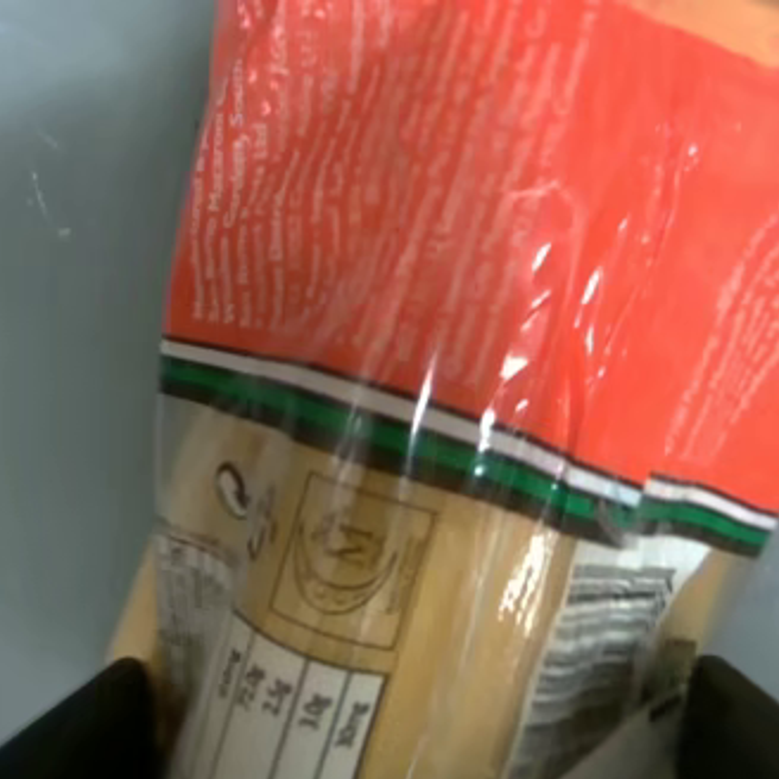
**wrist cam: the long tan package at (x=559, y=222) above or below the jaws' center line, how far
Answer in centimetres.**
up: 5.9

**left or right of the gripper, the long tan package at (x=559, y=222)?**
right

